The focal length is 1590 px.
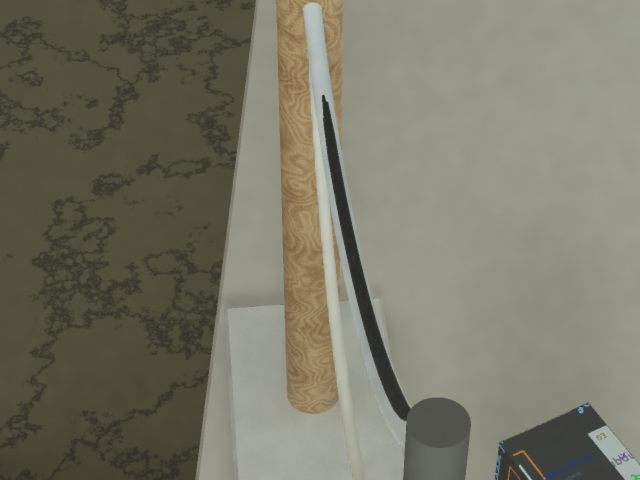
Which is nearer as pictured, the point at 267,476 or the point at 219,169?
the point at 267,476

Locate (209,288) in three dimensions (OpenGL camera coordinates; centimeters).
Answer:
(-13.0, -5.7, -187.4)

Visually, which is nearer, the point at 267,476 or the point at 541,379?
the point at 267,476

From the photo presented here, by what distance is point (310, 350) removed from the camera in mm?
762

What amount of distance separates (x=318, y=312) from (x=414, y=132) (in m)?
0.254

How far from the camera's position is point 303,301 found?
0.738 metres

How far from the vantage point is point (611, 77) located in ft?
3.303

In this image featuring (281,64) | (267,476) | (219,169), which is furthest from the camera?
(219,169)

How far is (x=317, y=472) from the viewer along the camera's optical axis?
0.771 metres

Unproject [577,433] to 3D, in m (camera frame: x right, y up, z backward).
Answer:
(0.092, -0.069, -0.572)

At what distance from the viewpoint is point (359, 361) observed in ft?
2.692

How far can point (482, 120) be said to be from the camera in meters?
0.978

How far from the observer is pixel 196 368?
5.866 ft

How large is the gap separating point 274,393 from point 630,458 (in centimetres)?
27.5

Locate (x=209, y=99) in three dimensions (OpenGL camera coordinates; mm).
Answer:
(-147, 186, -2115)

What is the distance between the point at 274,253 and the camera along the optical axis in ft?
2.947

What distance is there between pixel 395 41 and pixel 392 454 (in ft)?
1.133

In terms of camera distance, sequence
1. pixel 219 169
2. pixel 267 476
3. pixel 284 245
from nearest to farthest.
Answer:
1. pixel 284 245
2. pixel 267 476
3. pixel 219 169

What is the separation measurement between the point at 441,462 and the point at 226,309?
21.19 inches

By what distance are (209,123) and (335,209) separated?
5.135 ft

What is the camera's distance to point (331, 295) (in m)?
0.606

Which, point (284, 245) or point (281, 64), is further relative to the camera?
point (284, 245)

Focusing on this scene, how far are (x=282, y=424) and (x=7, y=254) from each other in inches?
46.46
